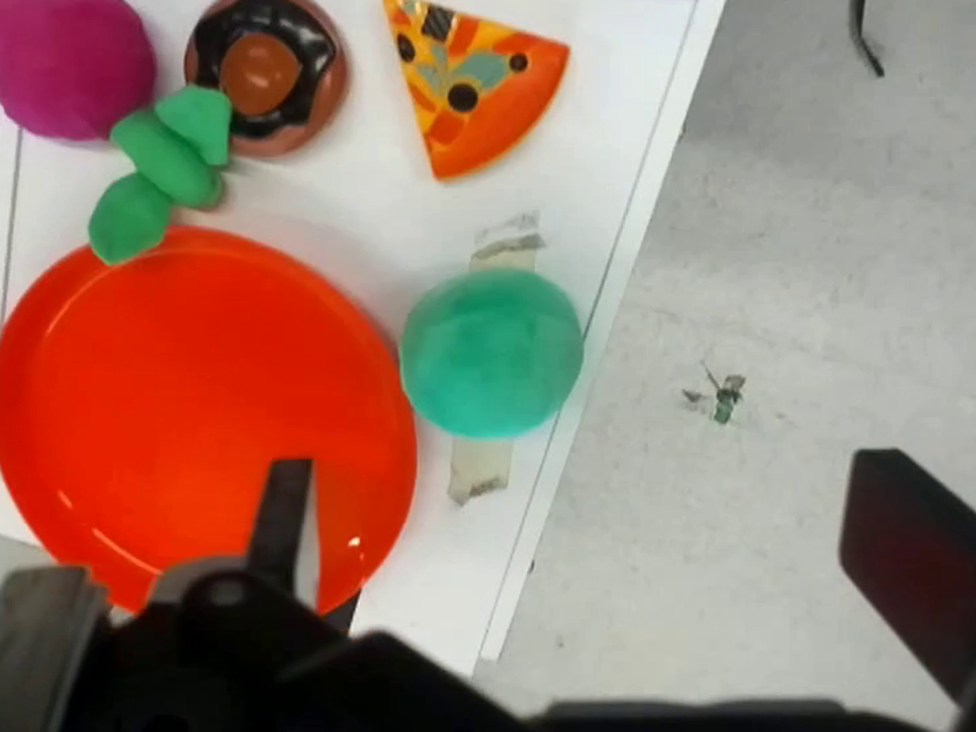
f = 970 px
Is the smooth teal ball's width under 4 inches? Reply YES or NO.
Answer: YES
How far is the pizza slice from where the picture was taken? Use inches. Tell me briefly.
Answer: About 13.5 inches from the camera.
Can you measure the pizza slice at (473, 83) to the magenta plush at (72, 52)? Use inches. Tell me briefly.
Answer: Roughly 5.5 inches.
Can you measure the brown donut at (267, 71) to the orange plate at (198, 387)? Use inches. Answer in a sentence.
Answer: I get 5.4 inches.
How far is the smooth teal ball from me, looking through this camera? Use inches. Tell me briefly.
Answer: Approximately 13.2 inches.
